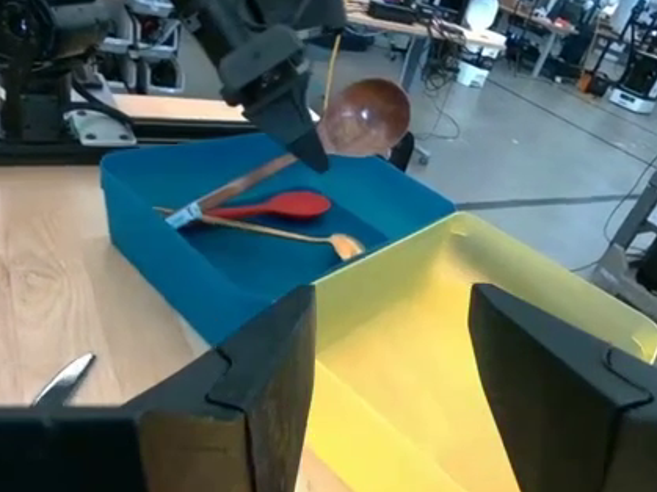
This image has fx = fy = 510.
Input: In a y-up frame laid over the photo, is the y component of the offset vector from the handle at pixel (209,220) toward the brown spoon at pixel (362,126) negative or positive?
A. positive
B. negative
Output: A. positive
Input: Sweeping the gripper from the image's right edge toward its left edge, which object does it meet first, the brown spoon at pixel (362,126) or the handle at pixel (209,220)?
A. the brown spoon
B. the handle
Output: A. the brown spoon
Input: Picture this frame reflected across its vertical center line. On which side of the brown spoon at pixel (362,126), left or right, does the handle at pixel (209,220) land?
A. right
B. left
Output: A. right
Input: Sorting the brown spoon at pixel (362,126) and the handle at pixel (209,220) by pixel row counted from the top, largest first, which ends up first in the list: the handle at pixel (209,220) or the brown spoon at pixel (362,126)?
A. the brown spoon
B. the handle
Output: B. the handle
